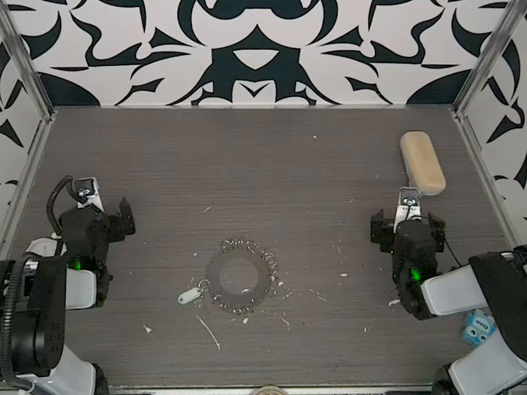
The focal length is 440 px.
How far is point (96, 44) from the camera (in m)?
1.112
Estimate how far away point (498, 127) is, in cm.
112.1
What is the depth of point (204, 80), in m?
1.207
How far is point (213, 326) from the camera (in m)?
0.856
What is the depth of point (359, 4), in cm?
103.6
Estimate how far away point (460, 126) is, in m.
1.241
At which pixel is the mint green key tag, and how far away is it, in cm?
(186, 296), 89.2 cm
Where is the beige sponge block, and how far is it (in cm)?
(425, 171), 105.9 cm
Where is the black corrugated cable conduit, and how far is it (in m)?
(7, 309), 0.431 m
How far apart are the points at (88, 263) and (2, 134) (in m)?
0.504
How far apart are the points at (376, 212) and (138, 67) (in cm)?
70.4
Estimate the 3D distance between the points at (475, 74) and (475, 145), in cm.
19.6
